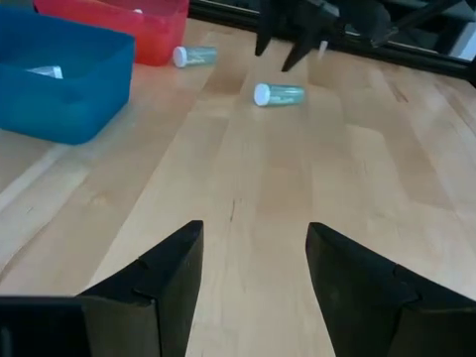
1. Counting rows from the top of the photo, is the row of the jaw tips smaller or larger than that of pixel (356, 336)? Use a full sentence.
The row number is smaller for the jaw tips.
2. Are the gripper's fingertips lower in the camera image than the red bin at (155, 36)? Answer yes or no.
Yes.
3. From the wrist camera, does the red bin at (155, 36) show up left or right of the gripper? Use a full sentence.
The red bin at (155, 36) is positioned to the gripper's left.
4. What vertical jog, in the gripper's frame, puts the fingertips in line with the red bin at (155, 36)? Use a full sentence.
Looking through the wrist camera, the vertical separation between the gripper's forward line and the red bin at (155, 36) is 0.09 m up.
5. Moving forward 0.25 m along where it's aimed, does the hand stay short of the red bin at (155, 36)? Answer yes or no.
Yes
